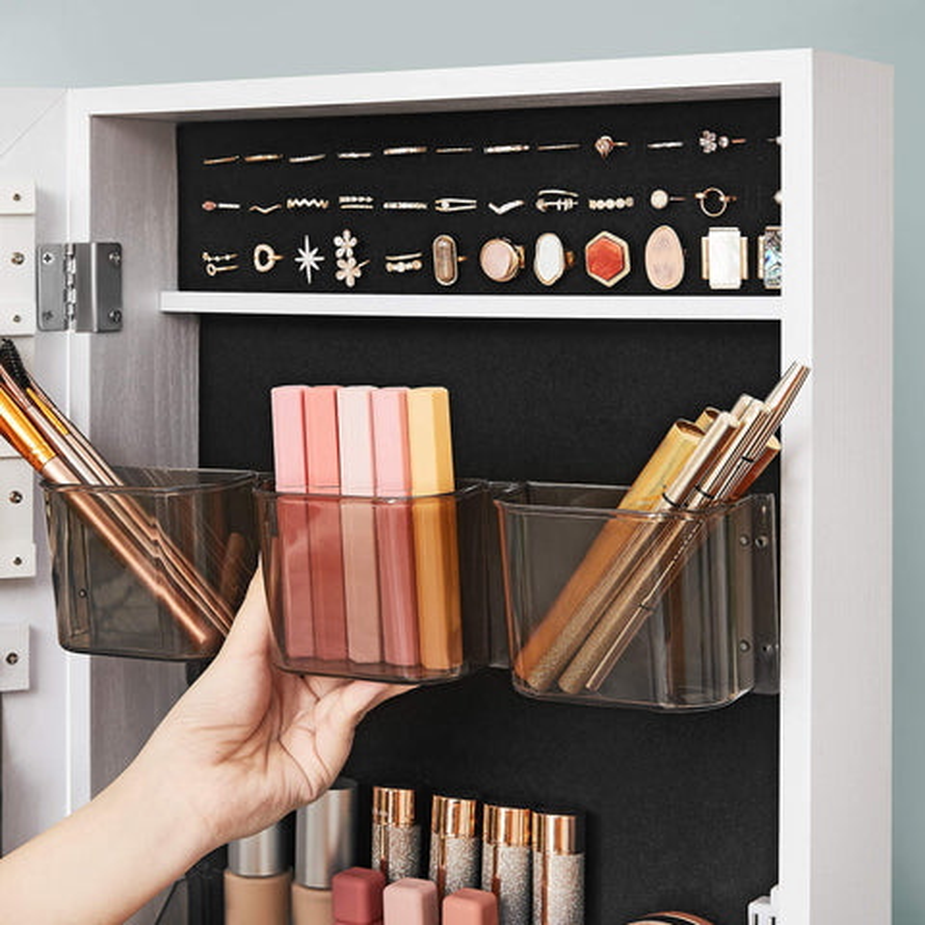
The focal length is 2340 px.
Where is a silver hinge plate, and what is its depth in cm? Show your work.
Pixel: (79, 288)
Endpoints: (79, 330), (81, 245)
Span in the image = sqrt((81 - 79)^2 + (330 - 245)^2) = 85 px
Real span ≈ 3.8 cm
Depth = focal length * real span / span in the image = 2340 * 3.8 / 85 = 104.6 cm
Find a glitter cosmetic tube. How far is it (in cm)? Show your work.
Pixel: (453, 845)
Endpoints: (451, 893), (453, 798)
Span in the image = sqrt((453 - 451)^2 + (893 - 798)^2) = 95 px
Real span ≈ 4.2 cm
Depth = focal length * real span / span in the image = 2340 * 4.2 / 95 = 103.5 cm
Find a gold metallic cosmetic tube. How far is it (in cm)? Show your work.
Pixel: (600, 567)
Endpoints: (528, 683), (690, 422)
Span in the image = sqrt((690 - 528)^2 + (683 - 422)^2) = 307 px
Real span ≈ 12.2 cm
Depth = focal length * real span / span in the image = 2340 * 12.2 / 307 = 93.0 cm
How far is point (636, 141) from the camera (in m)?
1.005
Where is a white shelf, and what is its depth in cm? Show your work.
Pixel: (490, 303)
Endpoints: (160, 303), (779, 309)
Span in the image = sqrt((779 - 160)^2 + (309 - 303)^2) = 619 px
Real span ≈ 26.5 cm
Depth = focal length * real span / span in the image = 2340 * 26.5 / 619 = 100.2 cm
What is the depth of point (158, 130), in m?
1.097
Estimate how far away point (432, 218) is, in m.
1.049
